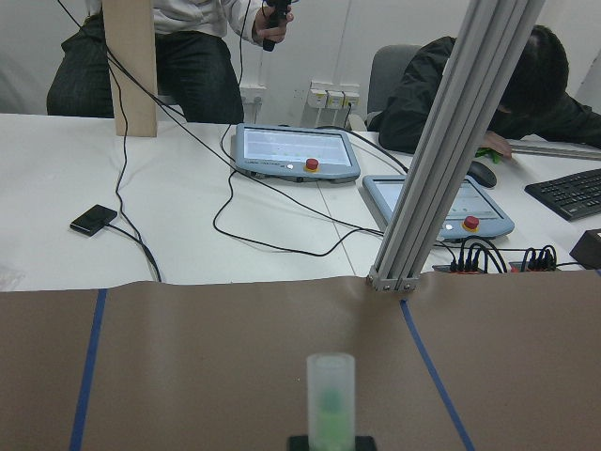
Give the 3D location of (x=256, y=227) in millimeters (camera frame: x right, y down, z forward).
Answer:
(-87, 1, 871)

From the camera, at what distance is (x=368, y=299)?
614 mm

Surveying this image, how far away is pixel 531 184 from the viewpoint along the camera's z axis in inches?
46.01

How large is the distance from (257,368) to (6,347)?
0.906ft

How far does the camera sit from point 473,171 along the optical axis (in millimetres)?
1149

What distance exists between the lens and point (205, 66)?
50.30 inches

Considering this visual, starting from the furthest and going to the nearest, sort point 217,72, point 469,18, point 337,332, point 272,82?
1. point 272,82
2. point 217,72
3. point 337,332
4. point 469,18

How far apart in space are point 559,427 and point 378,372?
21.7cm

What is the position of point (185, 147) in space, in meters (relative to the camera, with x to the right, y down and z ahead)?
(-0.281, -0.197, 1.066)

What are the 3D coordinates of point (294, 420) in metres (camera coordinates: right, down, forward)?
(-0.007, 0.205, 0.463)

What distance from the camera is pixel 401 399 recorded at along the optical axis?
19.75 inches

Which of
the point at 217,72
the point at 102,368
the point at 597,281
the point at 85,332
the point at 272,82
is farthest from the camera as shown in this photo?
the point at 272,82

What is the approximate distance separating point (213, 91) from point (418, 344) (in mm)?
966

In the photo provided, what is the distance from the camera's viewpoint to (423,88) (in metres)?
1.188

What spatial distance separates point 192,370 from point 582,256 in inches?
33.95

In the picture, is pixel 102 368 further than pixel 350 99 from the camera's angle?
No

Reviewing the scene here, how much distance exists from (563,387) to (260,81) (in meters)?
2.186

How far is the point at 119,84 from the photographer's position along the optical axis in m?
0.985

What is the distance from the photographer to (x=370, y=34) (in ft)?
7.728

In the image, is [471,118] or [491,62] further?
[471,118]

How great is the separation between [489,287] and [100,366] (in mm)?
554

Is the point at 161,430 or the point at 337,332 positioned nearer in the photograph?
the point at 161,430

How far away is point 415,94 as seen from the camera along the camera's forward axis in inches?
47.15
